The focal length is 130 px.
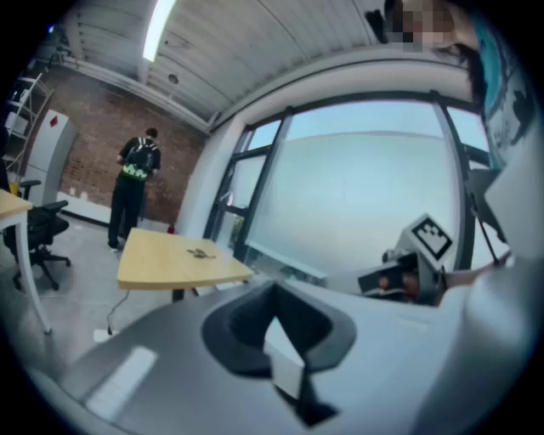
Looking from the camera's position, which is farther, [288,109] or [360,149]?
[288,109]

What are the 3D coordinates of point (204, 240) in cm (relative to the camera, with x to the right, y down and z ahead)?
(-59.0, 19.1, 100.6)

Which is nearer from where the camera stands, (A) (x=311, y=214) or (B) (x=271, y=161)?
(A) (x=311, y=214)

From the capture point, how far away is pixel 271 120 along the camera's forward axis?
1.685m

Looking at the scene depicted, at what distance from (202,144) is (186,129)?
1.597ft

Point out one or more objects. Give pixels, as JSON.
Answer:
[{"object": "person", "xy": [137, 192]}]

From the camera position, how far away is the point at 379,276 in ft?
0.371

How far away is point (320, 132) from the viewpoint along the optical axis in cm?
115.7

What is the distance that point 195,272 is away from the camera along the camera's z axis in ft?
1.572

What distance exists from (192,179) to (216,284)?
254.1cm

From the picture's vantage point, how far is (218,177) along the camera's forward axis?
1.912 m

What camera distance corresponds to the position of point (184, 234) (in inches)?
69.69

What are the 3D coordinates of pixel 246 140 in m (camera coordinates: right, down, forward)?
(-0.484, -1.391, 2.084)

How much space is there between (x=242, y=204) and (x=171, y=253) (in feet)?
4.109

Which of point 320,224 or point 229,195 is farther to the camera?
point 229,195

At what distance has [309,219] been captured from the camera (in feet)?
3.395

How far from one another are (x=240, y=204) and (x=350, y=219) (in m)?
1.405

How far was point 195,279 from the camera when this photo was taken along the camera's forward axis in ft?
1.424
